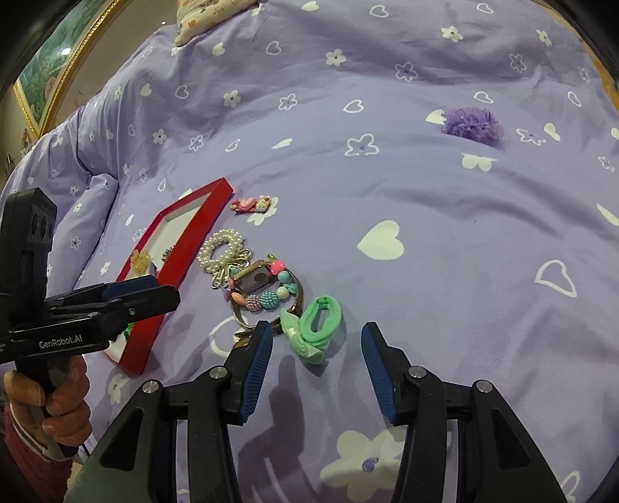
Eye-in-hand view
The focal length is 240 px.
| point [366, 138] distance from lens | 27 cm |
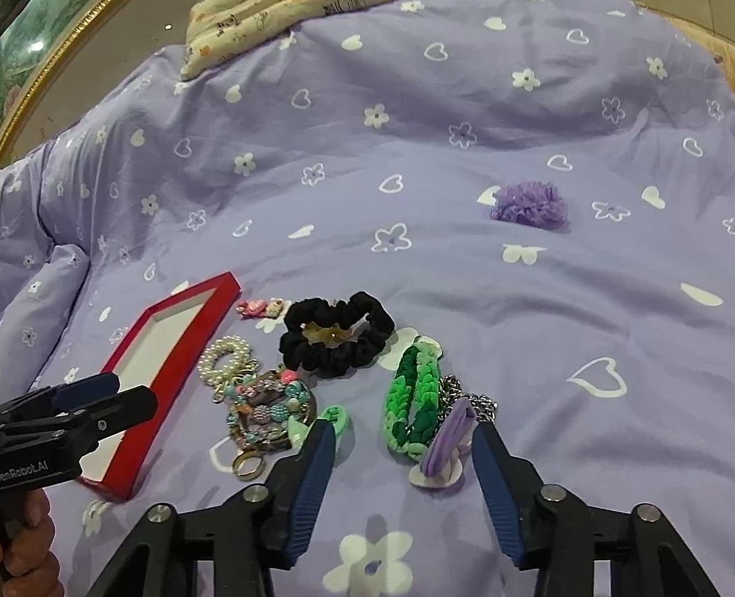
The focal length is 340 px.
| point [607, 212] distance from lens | 29 cm |
